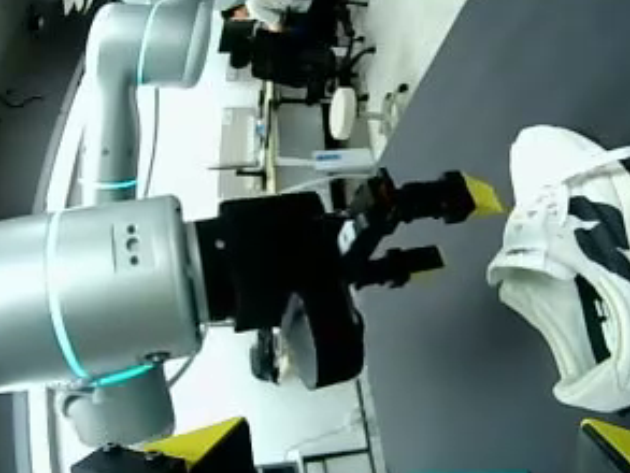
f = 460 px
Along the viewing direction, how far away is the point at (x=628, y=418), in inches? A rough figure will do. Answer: 12 inches.
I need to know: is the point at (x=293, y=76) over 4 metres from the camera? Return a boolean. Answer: False
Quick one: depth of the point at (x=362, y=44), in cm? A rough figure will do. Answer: 373 centimetres.
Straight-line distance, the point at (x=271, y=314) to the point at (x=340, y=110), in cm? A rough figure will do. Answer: 261 centimetres.
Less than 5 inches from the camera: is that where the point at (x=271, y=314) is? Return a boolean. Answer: False
